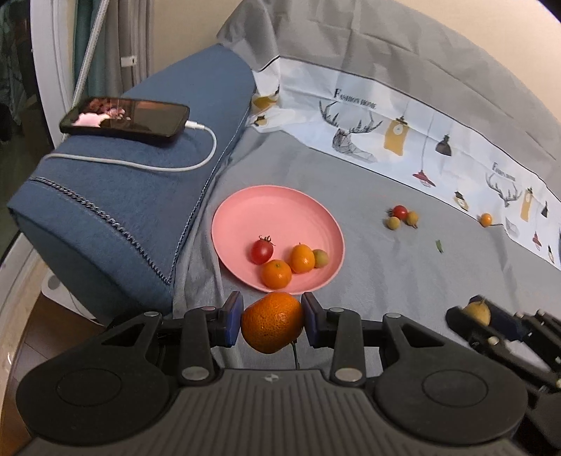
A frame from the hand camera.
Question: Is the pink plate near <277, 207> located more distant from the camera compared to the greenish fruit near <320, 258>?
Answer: yes

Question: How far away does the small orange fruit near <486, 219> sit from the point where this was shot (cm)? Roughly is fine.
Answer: about 55 cm

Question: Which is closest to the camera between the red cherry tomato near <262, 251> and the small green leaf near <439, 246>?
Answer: the red cherry tomato

